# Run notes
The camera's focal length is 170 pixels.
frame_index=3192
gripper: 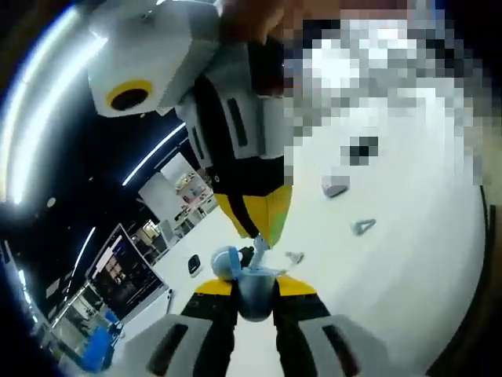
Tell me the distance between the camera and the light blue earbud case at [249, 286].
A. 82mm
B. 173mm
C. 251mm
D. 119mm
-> A
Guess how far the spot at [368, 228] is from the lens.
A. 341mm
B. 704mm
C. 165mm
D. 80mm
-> C
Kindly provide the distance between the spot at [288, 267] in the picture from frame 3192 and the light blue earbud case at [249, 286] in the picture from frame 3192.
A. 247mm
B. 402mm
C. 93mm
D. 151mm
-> D
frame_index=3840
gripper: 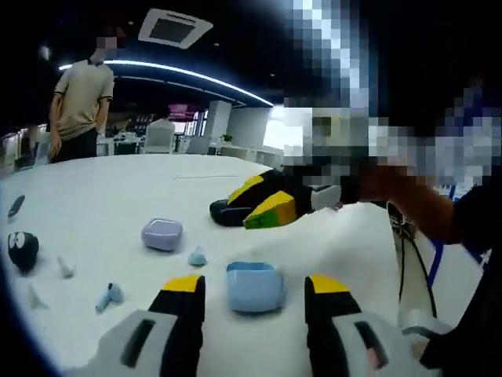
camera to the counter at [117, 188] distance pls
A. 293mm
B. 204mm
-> A
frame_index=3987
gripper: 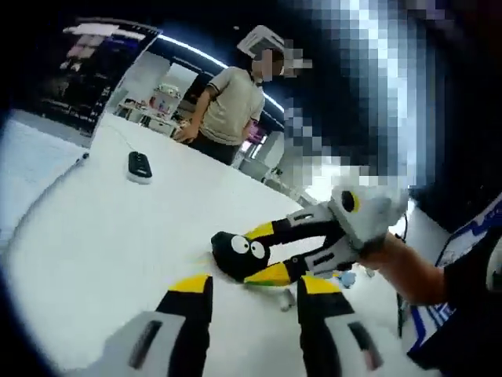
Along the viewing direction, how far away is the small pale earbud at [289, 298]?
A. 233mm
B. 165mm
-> B
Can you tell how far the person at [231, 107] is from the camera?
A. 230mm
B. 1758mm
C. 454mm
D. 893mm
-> D
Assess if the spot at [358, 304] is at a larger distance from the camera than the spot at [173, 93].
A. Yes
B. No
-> B
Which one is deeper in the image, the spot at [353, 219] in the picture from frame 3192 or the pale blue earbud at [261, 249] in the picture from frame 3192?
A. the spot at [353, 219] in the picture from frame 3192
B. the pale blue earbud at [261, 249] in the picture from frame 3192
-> A
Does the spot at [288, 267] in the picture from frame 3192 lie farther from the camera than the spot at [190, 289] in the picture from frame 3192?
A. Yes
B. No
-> B
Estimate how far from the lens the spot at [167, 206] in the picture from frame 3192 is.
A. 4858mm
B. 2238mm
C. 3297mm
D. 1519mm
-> A
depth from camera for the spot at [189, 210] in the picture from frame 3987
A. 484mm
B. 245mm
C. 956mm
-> B
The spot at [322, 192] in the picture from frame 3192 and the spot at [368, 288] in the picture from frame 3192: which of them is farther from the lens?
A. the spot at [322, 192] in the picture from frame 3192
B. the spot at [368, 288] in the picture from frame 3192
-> A
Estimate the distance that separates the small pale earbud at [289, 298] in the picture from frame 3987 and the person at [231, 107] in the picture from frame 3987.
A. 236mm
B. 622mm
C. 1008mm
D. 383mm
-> C
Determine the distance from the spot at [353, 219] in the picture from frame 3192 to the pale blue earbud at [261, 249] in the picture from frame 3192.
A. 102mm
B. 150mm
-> B
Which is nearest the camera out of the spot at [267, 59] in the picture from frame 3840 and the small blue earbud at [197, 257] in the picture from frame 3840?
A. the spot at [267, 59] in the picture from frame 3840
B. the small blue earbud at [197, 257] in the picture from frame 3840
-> B
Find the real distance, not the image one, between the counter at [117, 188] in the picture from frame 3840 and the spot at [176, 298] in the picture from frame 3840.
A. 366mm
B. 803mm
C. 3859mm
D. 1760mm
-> A
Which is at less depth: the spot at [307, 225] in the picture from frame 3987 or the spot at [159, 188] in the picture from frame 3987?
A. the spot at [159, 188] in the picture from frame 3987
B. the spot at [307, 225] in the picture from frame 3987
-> B
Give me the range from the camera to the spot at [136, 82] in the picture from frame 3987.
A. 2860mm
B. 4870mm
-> A
